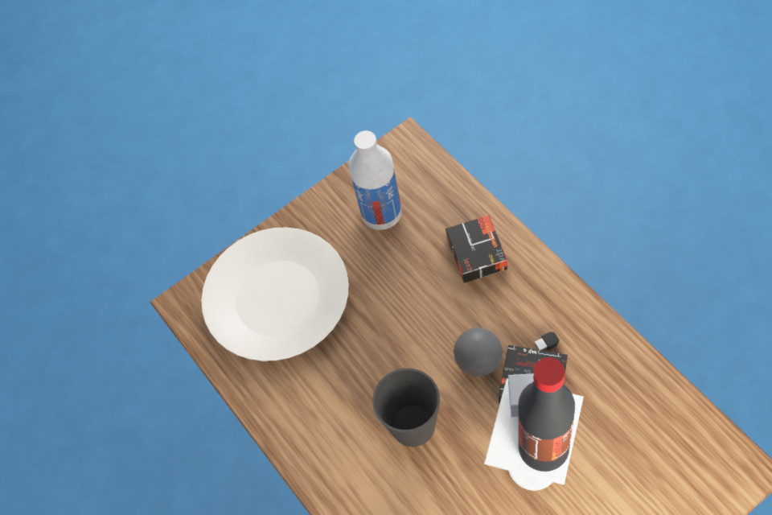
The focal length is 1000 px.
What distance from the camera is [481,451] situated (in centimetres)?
133.1

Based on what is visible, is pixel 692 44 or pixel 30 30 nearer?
pixel 692 44

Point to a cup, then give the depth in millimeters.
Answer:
[408, 405], 1370 millimeters

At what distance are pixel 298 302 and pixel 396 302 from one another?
0.145 meters

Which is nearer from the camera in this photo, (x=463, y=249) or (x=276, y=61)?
(x=463, y=249)

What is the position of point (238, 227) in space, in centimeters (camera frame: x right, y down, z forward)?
(-36.1, -7.4, 243.9)

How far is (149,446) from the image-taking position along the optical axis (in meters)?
2.188

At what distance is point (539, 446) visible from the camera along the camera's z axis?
42.64 inches

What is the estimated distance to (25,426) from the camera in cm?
224.6

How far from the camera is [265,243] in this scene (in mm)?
1510

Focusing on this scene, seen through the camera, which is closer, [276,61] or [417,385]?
[417,385]

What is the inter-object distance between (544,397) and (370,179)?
507 millimetres

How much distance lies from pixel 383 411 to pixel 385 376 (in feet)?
0.181

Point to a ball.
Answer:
[478, 352]

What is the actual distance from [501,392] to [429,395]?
100mm

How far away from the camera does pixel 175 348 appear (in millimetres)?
2297

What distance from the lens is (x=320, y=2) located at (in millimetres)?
2769

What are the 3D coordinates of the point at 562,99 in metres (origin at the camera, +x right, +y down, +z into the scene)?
(0.445, -0.398, 2.512)

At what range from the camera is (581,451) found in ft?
4.314
